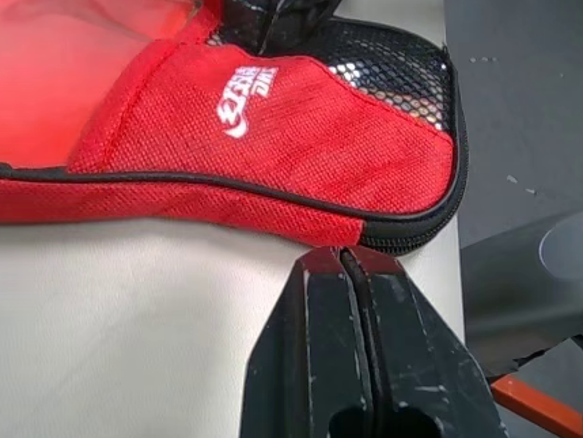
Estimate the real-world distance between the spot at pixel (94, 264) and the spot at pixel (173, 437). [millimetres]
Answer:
around 56 millimetres
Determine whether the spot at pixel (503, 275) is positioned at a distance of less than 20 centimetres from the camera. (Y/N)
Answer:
N
